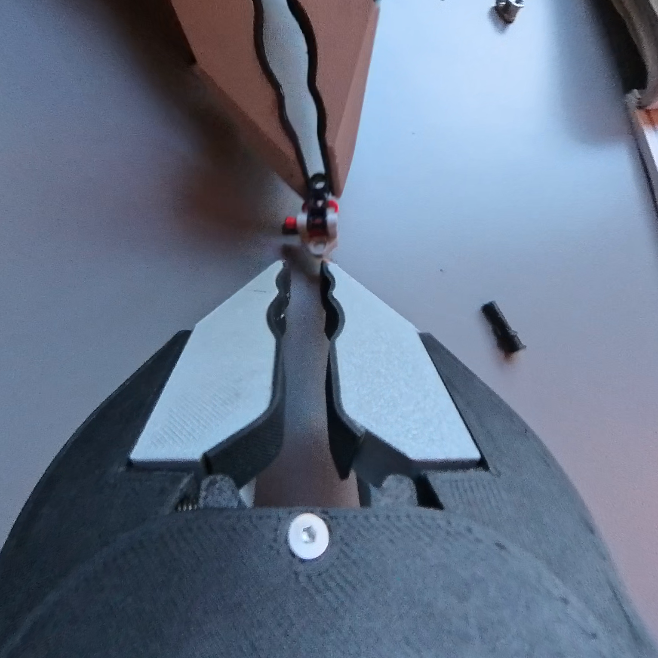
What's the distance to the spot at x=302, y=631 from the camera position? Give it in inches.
1.8 in
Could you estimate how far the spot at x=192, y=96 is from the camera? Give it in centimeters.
15.7 cm
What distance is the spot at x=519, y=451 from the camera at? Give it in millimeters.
71 mm
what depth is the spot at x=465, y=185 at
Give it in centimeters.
17.1 cm
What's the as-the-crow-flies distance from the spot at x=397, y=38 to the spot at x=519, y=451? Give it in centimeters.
21.0 cm
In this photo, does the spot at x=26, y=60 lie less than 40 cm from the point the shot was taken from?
yes
